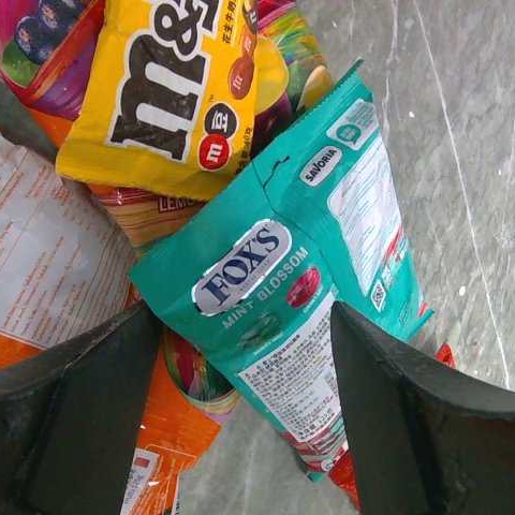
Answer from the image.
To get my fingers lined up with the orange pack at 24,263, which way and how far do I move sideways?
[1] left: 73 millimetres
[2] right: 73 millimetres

[1] left: 73 millimetres

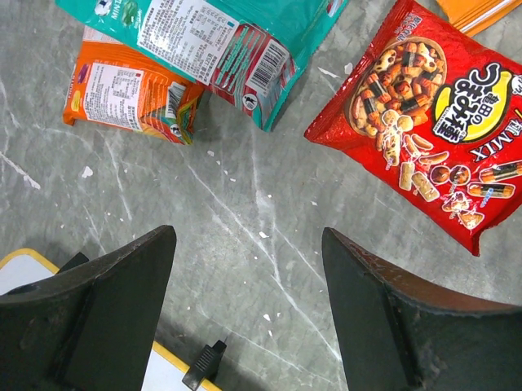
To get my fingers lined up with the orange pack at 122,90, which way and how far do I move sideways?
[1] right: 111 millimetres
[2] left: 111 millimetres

[2] left: 111 millimetres

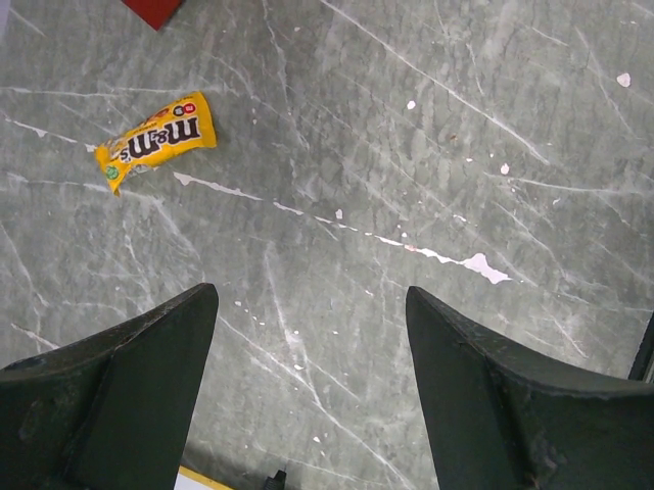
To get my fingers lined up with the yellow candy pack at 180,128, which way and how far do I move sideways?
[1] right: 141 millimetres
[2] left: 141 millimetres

[2] left: 141 millimetres

